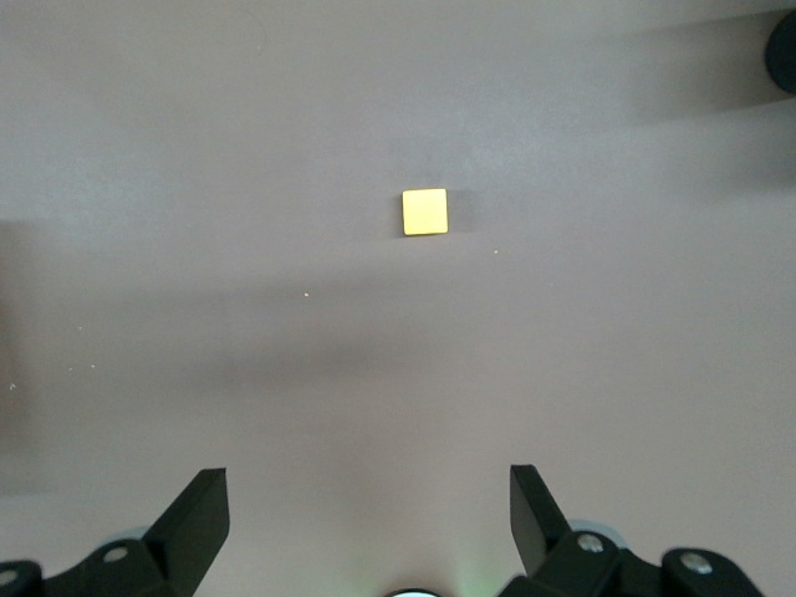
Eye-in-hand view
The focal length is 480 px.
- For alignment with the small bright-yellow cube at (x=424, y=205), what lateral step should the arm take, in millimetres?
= 42 to the right
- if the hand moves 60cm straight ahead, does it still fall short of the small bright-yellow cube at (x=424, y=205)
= Nope.
